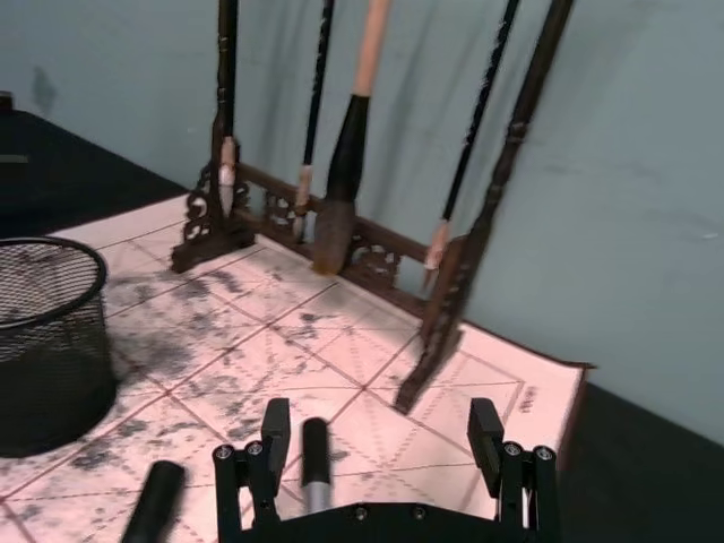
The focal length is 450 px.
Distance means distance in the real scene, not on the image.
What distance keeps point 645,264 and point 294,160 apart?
1.159 ft

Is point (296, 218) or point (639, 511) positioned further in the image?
point (296, 218)

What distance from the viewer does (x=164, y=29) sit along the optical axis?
524 mm

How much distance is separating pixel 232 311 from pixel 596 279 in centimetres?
31.5

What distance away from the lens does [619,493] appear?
0.29 meters

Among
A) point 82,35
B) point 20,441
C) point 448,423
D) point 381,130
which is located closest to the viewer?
point 20,441

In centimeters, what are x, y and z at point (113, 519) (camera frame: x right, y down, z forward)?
(-12.9, 13.1, 23.2)

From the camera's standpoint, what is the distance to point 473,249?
11.86 inches

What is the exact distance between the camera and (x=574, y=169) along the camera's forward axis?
358 mm

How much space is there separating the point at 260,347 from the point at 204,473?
113 mm

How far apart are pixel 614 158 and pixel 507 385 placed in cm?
19.9

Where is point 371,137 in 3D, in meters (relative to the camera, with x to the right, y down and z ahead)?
(0.013, -0.133, 0.440)

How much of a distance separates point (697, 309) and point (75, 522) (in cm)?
44.1

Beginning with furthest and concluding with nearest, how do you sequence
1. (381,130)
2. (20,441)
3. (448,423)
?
(381,130) → (448,423) → (20,441)

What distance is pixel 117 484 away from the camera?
9.73 inches

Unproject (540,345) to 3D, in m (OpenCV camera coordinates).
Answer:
(0.173, 0.070, 0.423)

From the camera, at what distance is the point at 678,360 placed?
366mm

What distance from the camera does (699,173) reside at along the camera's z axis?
1.041ft

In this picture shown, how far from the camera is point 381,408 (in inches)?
12.90

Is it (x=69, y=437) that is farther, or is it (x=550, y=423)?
(x=550, y=423)

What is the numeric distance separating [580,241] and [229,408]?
308 millimetres

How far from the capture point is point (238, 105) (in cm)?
51.0
